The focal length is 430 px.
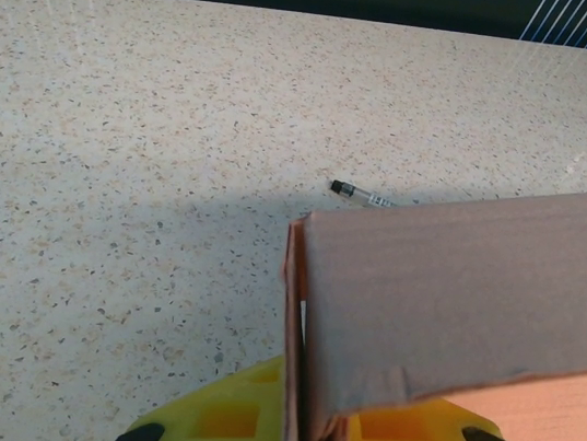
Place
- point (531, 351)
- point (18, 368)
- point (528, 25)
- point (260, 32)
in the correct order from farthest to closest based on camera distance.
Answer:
point (528, 25) → point (260, 32) → point (18, 368) → point (531, 351)

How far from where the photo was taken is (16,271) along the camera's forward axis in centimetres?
20.9

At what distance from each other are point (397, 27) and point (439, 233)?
0.434 meters

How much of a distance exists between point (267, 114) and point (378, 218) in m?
0.247

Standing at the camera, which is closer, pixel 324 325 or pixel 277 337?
pixel 324 325

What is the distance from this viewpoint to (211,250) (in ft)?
0.783

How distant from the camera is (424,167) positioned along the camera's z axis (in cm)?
32.1

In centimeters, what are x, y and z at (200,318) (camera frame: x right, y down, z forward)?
(-4.6, 4.9, 21.3)

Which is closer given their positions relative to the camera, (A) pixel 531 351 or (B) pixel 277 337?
(A) pixel 531 351

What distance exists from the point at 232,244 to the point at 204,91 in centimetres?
14.1

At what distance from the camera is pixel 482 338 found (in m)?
0.065

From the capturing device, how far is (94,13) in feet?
1.174

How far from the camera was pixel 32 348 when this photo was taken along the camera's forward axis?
0.189 m

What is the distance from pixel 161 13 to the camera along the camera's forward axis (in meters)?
0.379

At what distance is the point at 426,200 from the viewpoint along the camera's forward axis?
29.9 centimetres

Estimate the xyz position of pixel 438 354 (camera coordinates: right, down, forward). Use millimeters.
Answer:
(22, 20, 63)

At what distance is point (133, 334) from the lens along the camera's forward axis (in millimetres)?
202

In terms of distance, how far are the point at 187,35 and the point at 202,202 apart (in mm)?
186

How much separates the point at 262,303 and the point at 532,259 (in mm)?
161

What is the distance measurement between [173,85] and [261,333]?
8.02 inches

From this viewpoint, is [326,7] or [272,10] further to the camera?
[326,7]

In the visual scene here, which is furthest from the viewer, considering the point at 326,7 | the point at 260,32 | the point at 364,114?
the point at 326,7

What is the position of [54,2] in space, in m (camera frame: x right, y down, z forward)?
(-0.198, -0.180, 0.356)
